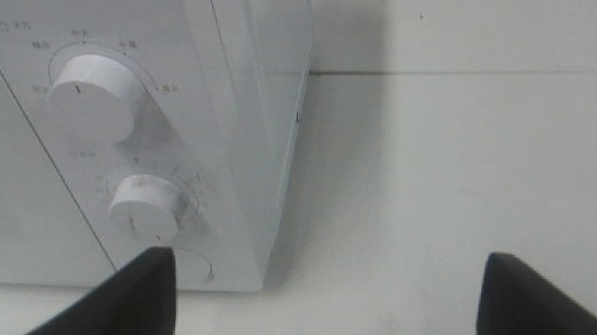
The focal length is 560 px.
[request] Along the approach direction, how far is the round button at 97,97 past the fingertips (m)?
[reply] 0.124
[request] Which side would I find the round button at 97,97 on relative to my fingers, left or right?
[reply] left
